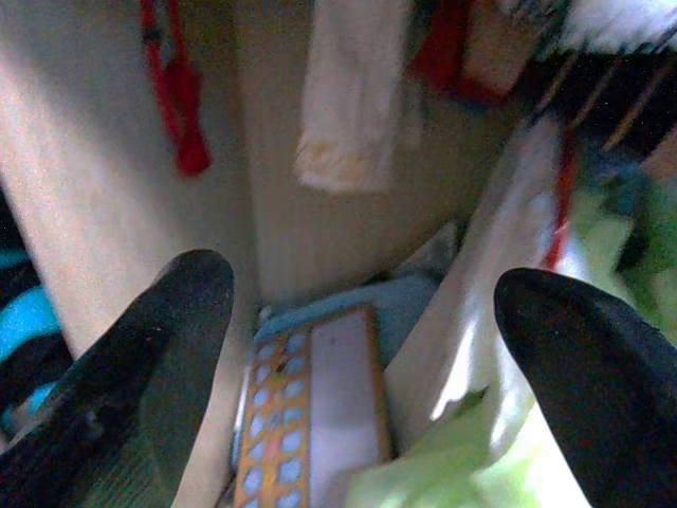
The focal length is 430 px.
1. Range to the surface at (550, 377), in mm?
approximately 82 mm
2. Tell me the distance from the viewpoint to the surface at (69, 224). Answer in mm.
approximately 268 mm
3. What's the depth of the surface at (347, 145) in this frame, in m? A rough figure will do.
approximately 0.37 m
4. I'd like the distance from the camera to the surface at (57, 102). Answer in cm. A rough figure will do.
approximately 24 cm
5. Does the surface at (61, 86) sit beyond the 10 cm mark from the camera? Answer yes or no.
yes
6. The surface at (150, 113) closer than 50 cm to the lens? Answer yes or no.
yes
